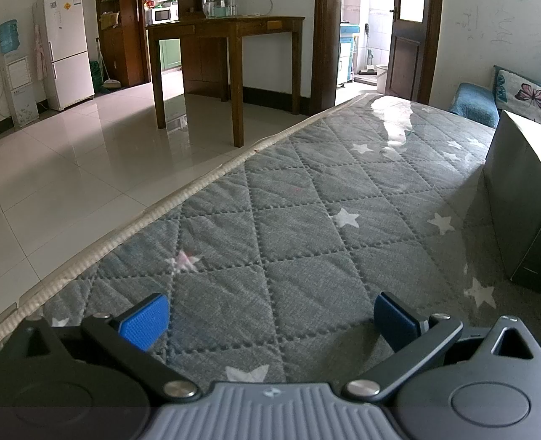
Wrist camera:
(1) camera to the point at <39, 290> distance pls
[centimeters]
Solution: About 15.0 cm.
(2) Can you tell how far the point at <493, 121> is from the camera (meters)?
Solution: Roughly 0.889 m from the viewpoint.
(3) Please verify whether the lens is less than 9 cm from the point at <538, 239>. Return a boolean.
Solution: false
